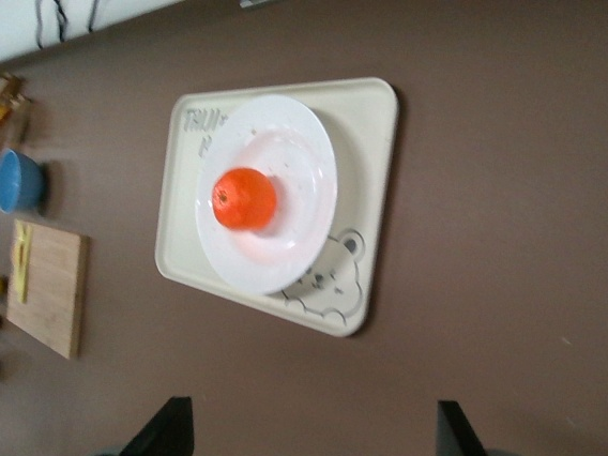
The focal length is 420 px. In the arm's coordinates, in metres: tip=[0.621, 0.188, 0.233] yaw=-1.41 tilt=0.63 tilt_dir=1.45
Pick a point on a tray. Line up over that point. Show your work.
Tray: at (355, 109)
Going straight down, the gripper lands at: (487, 337)
Error right in the image ≈ -0.130 m
Error up in the image ≈ 0.232 m
Image right, in the arm's axes = (cos(yaw), sin(yaw)) = (cos(-1.41), sin(-1.41)) = (0.160, -0.987)
Image up, in the arm's axes = (-sin(yaw), cos(yaw)) = (0.987, 0.160)
Move = error right × image right + error up × image up = -0.130 × (0.160, -0.987) + 0.232 × (0.987, 0.160) = (0.208, 0.165) m
New position = tip + move = (0.621, 0.188) + (0.208, 0.165) = (0.829, 0.353) m
Distance to move = √(0.208² + 0.165²) = 0.265 m
Already lined up (within 0.02 m)? 0.265 ≥ 0.02, so no
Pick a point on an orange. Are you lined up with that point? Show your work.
Orange: at (243, 195)
Going straight down, the gripper lands at: (487, 337)
Error right in the image ≈ -0.243 m
Error up in the image ≈ 0.145 m
Image right, in the arm's axes = (cos(yaw), sin(yaw)) = (cos(-1.41), sin(-1.41)) = (0.160, -0.987)
Image up, in the arm's axes = (-sin(yaw), cos(yaw)) = (0.987, 0.160)
Move = error right × image right + error up × image up = -0.243 × (0.160, -0.987) + 0.145 × (0.987, 0.160) = (0.104, 0.263) m
New position = tip + move = (0.621, 0.188) + (0.104, 0.263) = (0.725, 0.451) m
Distance to move = √(0.104² + 0.263²) = 0.283 m
Lined up (within 0.02 m)? 0.283 ≥ 0.02, so no
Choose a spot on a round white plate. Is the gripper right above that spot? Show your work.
Round white plate: at (272, 134)
Going straight down, the gripper lands at: (487, 337)
Error right in the image ≈ -0.244 m
Error up in the image ≈ 0.227 m
Image right, in the arm's axes = (cos(yaw), sin(yaw)) = (cos(-1.41), sin(-1.41)) = (0.160, -0.987)
Image up, in the arm's axes = (-sin(yaw), cos(yaw)) = (0.987, 0.160)
Move = error right × image right + error up × image up = -0.244 × (0.160, -0.987) + 0.227 × (0.987, 0.160) = (0.185, 0.277) m
New position = tip + move = (0.621, 0.188) + (0.185, 0.277) = (0.806, 0.465) m
Distance to move = √(0.185² + 0.277²) = 0.333 m
Lined up (within 0.02 m)? 0.333 ≥ 0.02, so no
